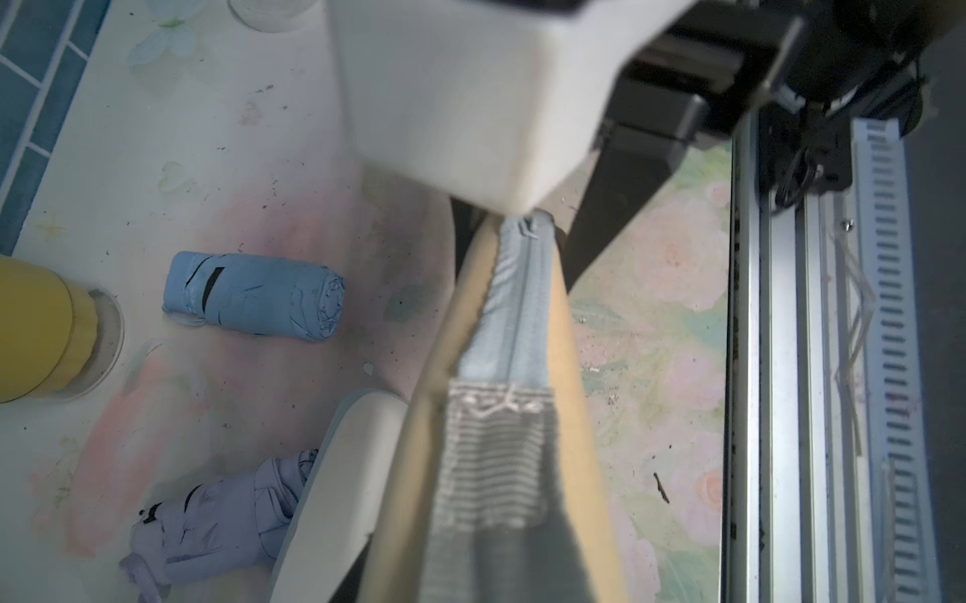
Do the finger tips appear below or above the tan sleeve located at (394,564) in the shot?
Above
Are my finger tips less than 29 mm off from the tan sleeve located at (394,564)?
No
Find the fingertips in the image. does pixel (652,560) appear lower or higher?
Lower
